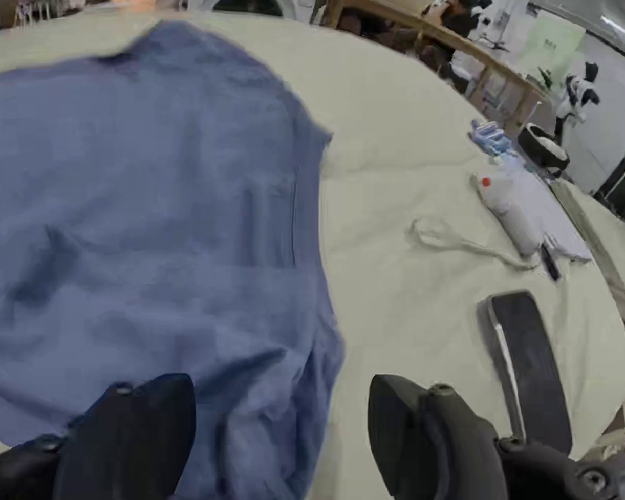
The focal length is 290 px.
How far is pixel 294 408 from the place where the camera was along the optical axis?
0.127 meters

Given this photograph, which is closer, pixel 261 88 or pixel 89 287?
pixel 89 287

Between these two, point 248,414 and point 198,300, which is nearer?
point 248,414

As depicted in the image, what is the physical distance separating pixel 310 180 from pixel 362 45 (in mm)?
818

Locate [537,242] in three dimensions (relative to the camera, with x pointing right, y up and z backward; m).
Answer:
(0.259, 0.008, -0.271)

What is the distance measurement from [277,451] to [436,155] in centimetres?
37.2

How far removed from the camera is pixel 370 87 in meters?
0.459

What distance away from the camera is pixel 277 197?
8.21 inches

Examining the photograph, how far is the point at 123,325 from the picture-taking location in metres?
0.124

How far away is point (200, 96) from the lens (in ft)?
0.901

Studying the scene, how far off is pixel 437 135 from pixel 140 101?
41.1 cm

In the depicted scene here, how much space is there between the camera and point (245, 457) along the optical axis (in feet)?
0.338

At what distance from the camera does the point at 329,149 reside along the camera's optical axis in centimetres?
27.9

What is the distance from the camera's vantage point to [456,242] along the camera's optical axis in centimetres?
25.0

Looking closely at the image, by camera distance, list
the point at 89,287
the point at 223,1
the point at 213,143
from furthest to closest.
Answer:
the point at 223,1
the point at 213,143
the point at 89,287

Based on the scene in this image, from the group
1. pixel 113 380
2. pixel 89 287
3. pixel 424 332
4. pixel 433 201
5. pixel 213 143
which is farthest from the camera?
pixel 433 201

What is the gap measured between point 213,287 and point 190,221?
5.2 centimetres

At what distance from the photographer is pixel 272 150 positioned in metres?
0.243

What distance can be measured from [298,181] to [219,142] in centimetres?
8.2

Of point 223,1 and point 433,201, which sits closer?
point 433,201

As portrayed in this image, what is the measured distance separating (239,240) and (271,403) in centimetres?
10.1

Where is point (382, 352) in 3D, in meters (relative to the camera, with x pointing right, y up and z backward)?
(0.043, -0.061, -0.165)

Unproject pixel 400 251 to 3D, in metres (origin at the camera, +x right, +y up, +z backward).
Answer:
(0.068, -0.001, -0.220)
